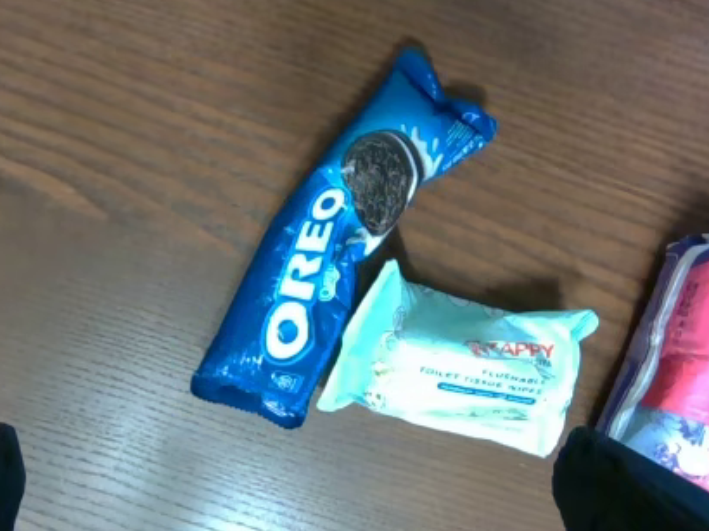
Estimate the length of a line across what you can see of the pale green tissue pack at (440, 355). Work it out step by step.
Real span: about 11.1 cm
Opposite edges: (345, 332), (573, 389)
Apparent span = sqrt((573 - 345)^2 + (389 - 332)^2) = 235 px
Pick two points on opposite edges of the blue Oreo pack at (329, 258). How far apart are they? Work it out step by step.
Real span: about 18.8 cm
Opposite edges: (231, 406), (442, 89)
Apparent span = sqrt((442 - 231)^2 + (406 - 89)^2) = 381 px
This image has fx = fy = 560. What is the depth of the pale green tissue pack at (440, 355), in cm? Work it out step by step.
Distance from the camera = focal length * real span / apparent span = 560 * 11.1 / 235 = 26.5 cm
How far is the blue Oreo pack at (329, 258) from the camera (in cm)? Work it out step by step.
Distance from the camera = focal length * real span / apparent span = 560 * 18.8 / 381 = 27.6 cm
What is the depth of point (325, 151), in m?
0.293
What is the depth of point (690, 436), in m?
0.242
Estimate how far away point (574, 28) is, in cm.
28.9
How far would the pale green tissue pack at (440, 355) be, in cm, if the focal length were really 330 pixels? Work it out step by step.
Distance from the camera = focal length * real span / apparent span = 330 * 11.1 / 235 = 15.6 cm
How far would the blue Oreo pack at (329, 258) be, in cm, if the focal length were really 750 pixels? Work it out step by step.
Distance from the camera = focal length * real span / apparent span = 750 * 18.8 / 381 = 37.0 cm
